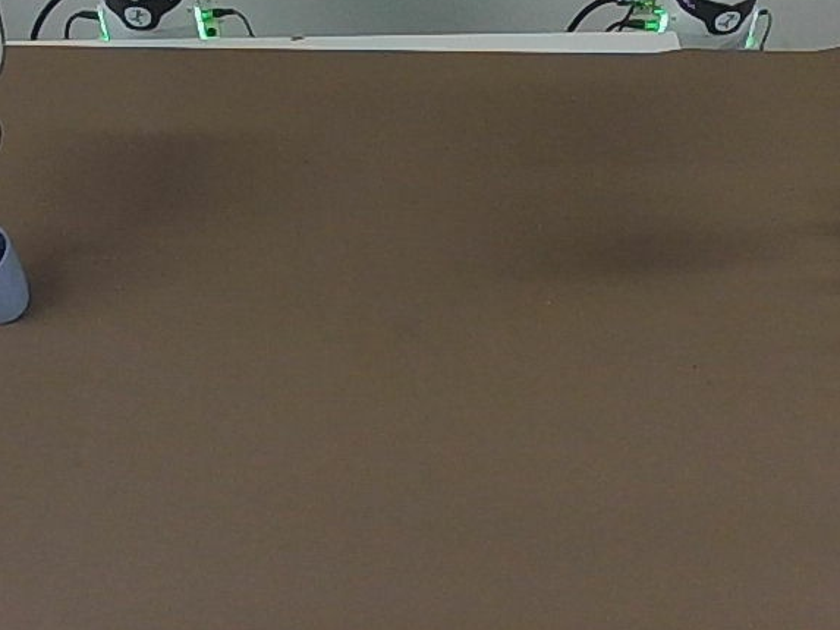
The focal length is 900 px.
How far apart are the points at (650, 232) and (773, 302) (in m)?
0.16
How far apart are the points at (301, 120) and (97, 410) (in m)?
0.44
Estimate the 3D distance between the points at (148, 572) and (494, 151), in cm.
61.9
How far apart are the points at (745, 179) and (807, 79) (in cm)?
21.1
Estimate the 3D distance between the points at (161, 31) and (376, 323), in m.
0.58
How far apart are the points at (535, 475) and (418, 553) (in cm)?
14.0
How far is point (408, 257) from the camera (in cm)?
104.7
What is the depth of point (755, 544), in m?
0.86
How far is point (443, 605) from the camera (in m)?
0.82
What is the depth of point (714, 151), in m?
1.14
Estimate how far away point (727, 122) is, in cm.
116.8
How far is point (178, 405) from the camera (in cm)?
93.6
